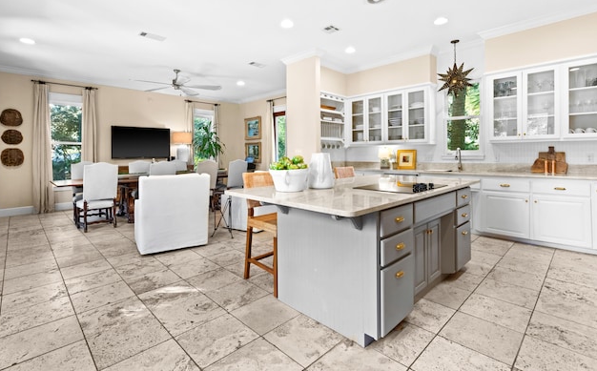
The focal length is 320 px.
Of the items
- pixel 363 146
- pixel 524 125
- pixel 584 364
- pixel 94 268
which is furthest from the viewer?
pixel 363 146

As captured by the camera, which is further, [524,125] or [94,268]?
[524,125]

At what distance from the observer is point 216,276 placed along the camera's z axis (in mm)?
2954

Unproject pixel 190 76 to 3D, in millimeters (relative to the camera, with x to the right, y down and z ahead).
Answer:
(-2251, -2261, 6619)

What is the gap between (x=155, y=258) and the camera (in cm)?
348

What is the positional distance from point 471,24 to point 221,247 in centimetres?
425

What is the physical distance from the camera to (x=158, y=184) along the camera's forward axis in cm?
351

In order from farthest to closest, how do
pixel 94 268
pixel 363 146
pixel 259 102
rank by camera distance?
1. pixel 259 102
2. pixel 363 146
3. pixel 94 268

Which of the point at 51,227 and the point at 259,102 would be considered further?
the point at 259,102

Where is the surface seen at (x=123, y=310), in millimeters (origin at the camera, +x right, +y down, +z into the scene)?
(-1270, 907, 2302)

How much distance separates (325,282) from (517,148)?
3.86 metres

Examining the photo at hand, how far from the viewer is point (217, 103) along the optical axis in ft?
29.5

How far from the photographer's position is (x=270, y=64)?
19.1ft

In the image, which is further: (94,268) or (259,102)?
(259,102)

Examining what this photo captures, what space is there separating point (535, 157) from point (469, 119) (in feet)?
3.37

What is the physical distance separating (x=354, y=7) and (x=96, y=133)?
6.04 metres

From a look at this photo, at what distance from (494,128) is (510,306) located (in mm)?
2839

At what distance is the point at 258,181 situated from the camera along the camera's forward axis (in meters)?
2.96

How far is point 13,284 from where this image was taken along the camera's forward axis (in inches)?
110

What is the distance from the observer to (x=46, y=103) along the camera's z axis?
6.29m

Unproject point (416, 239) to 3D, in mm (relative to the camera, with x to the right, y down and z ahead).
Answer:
(829, 383, 2244)

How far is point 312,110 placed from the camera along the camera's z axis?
5.16 metres

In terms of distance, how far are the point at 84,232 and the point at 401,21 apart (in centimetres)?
529
